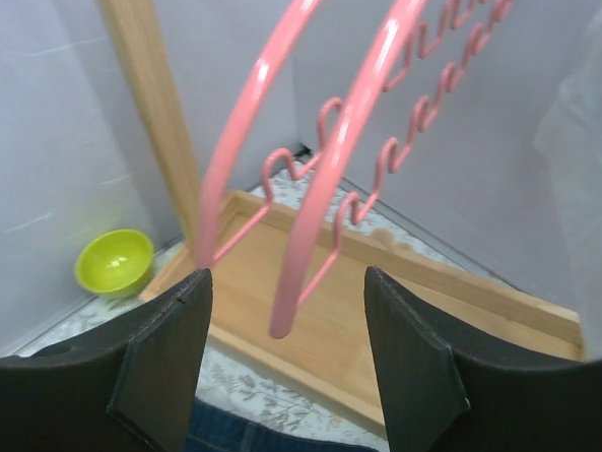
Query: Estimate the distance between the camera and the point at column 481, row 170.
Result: About 55.0 centimeters
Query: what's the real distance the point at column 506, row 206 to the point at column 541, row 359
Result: About 54.2 centimeters
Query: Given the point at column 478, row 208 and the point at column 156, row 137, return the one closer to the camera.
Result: The point at column 156, row 137
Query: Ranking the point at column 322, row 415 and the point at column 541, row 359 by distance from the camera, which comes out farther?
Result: The point at column 322, row 415
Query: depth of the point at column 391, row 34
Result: About 13.7 centimeters
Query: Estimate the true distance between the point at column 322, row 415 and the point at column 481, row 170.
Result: About 38.6 centimeters
